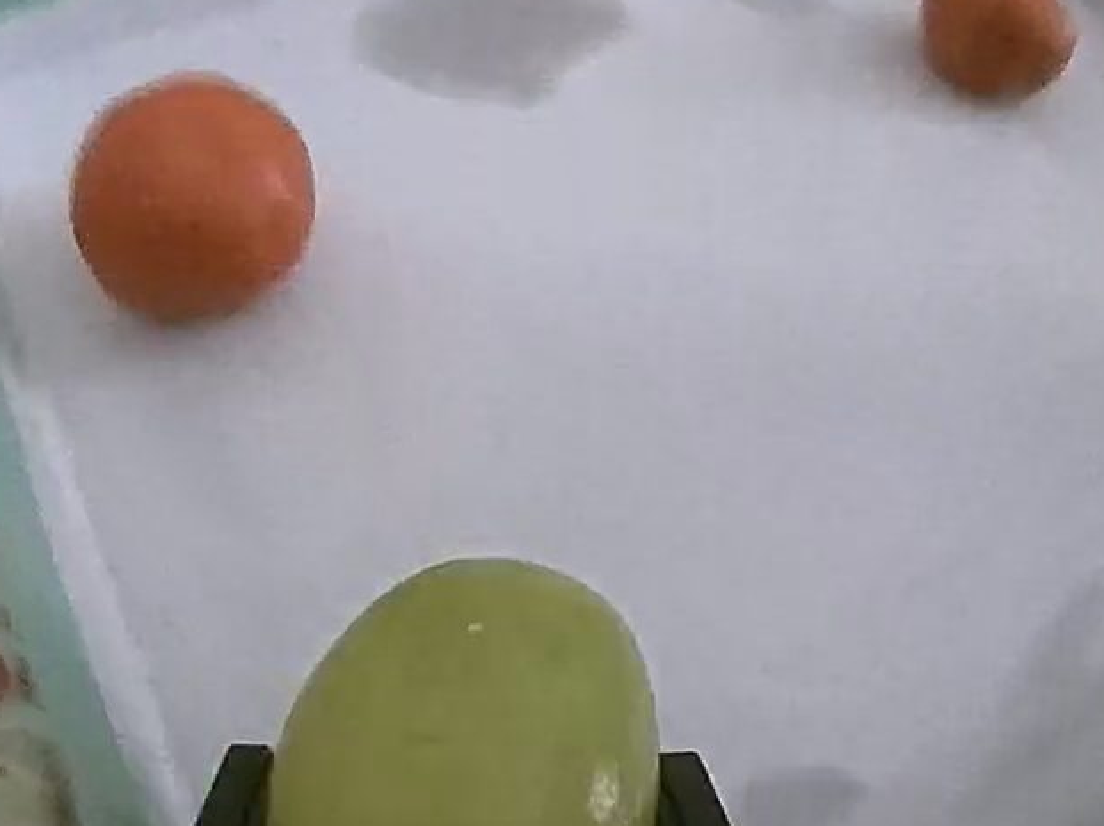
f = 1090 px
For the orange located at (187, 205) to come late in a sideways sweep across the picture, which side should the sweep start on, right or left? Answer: Right.
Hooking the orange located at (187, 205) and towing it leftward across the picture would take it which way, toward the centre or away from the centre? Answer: Away from the centre.
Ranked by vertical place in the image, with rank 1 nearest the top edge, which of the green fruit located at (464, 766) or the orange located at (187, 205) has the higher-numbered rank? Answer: The green fruit.
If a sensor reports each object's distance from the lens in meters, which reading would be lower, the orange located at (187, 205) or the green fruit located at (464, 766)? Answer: The green fruit.
